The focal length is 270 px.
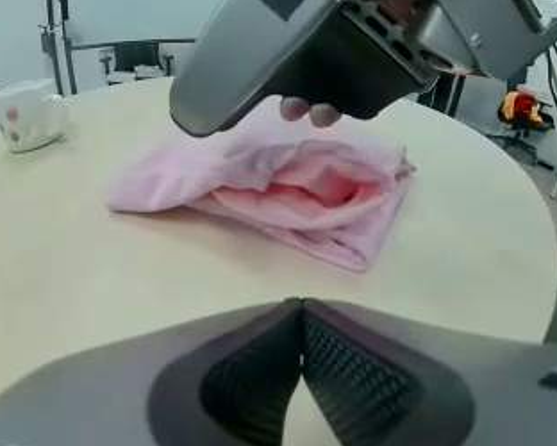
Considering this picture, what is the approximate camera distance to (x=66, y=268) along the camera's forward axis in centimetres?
16.5

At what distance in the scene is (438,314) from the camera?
0.149 metres

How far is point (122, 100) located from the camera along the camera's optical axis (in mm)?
513

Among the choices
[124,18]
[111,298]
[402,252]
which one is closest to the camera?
[111,298]

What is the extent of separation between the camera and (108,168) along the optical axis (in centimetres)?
27.3

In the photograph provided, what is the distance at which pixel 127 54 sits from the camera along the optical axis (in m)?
2.060

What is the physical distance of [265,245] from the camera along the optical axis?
0.198 metres

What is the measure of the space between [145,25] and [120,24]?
13.5 cm

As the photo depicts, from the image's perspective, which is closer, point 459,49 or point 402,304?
point 459,49

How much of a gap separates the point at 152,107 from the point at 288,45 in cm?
48.6

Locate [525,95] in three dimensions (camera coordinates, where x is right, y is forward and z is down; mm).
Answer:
(2523, 1890, -1178)

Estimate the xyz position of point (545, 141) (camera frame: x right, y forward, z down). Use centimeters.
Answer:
(293.8, 207.8, -74.7)

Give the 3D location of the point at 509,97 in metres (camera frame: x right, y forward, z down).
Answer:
(2.337, 1.954, -1.164)

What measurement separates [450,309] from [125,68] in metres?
2.948

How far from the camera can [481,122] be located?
2.757m

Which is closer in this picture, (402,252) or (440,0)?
(440,0)

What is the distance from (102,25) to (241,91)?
1544mm

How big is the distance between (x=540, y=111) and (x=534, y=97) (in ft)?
0.607

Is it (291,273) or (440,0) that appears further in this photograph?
(291,273)

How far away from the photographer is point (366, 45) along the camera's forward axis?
0.357 feet

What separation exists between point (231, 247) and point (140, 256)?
0.213 ft

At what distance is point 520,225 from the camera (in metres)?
0.211

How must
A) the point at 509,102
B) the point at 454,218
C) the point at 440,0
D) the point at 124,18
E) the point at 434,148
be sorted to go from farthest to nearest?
the point at 509,102 > the point at 124,18 > the point at 434,148 > the point at 454,218 > the point at 440,0
